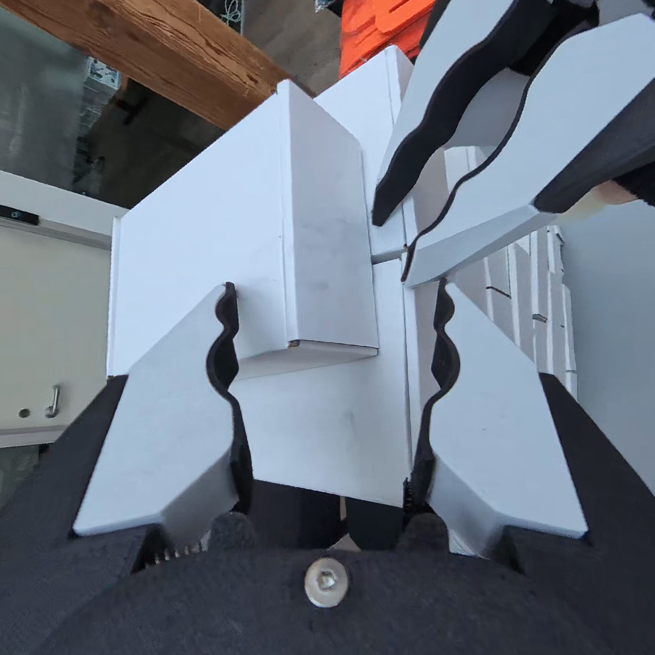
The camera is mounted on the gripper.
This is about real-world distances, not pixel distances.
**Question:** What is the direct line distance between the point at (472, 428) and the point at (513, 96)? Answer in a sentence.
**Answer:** The real-world distance between the point at (472, 428) and the point at (513, 96) is approximately 0.124 metres.

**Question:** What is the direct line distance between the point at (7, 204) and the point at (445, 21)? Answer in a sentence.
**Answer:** The real-world distance between the point at (7, 204) and the point at (445, 21) is approximately 2.155 metres.

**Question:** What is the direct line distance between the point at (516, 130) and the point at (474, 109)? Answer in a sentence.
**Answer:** The real-world distance between the point at (516, 130) and the point at (474, 109) is approximately 0.044 metres.

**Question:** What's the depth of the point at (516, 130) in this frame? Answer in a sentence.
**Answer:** In camera coordinates, the point at (516, 130) has a depth of 0.101 metres.

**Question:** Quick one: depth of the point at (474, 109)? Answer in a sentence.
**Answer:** In this image, the depth of the point at (474, 109) is roughly 0.135 metres.

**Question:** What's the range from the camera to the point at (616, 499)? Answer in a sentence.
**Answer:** The camera's distance to the point at (616, 499) comes out to 0.063 metres.

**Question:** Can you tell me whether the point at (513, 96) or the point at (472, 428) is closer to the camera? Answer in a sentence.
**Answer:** When the point at (513, 96) and the point at (472, 428) are compared by distance to the camera, the closer is the point at (472, 428).

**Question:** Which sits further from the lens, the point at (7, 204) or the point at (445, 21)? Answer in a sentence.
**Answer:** Of the pair the point at (445, 21) and the point at (7, 204), the one farther out is the point at (7, 204).

